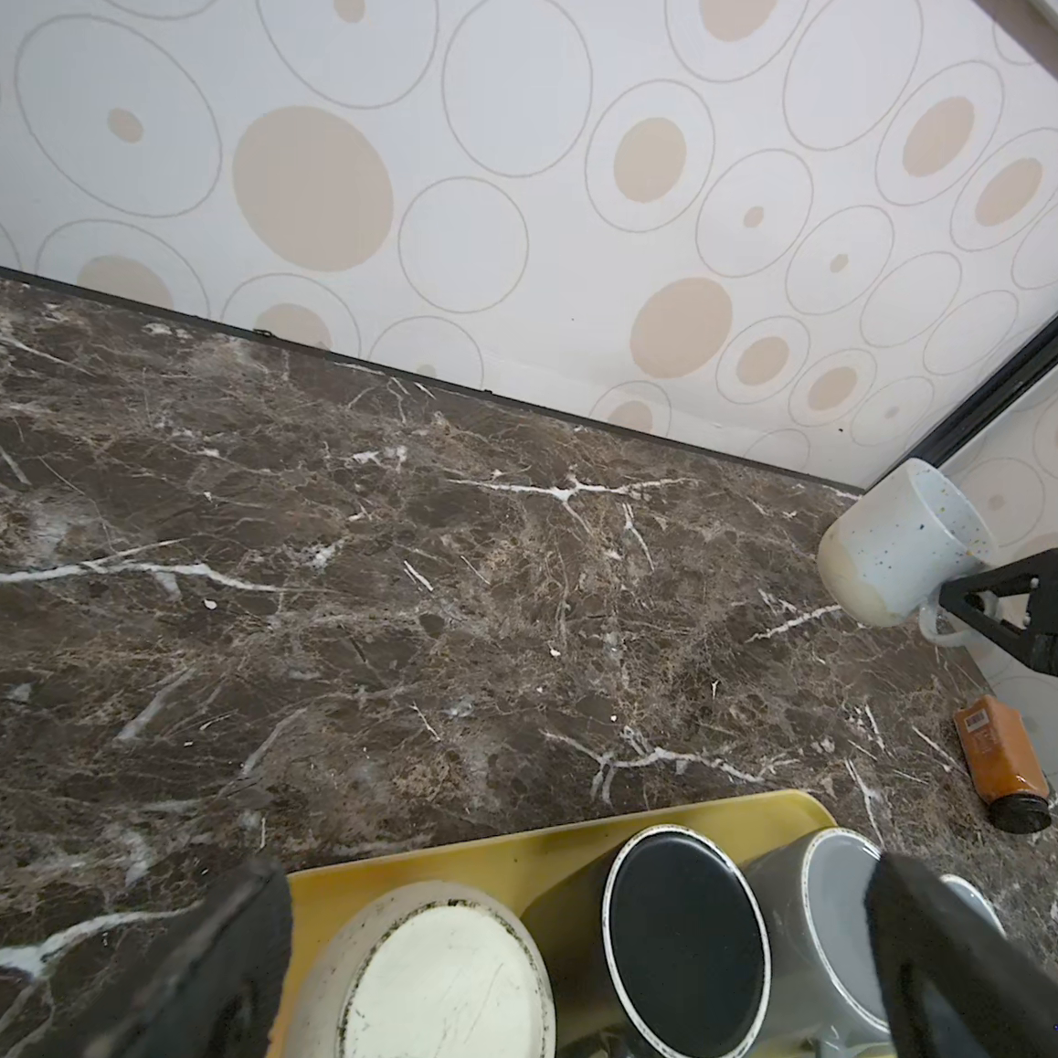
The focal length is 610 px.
- Which way should the speckled mug slide to get closer to the centre of the photo, left or right?
- left
- Would the speckled mug appear on the right or left if this photo were shown unmirrored?
- right
